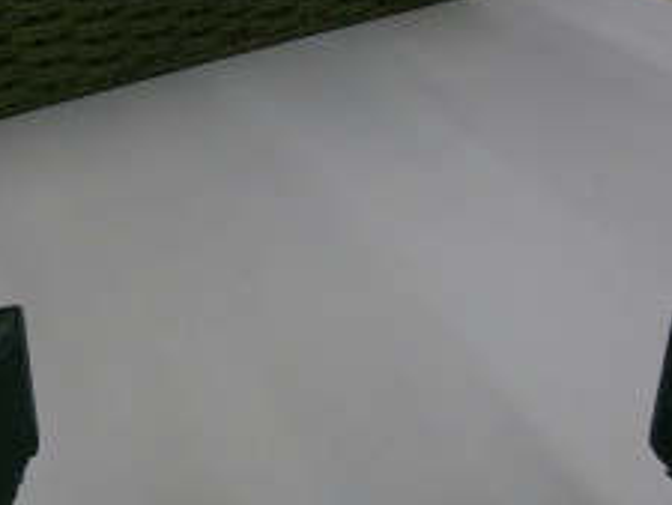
(1) Does the camera see the basket at pixel (147, 16) at a greater distance than pixel (132, 458)? Write 1 for yes and 0 for no.
Solution: 1
(2) Depth-wise, which is further back, pixel (464, 135) or pixel (365, 309)?
Solution: pixel (464, 135)
(3) What's the depth to pixel (156, 40)? Roughly is fine.
Solution: about 346mm
(4) Pixel (273, 10) is how far from the camera? Roughly is fine.
Solution: about 376mm
(5) Which is the more distant of pixel (374, 464) and pixel (103, 25)?
Solution: pixel (103, 25)
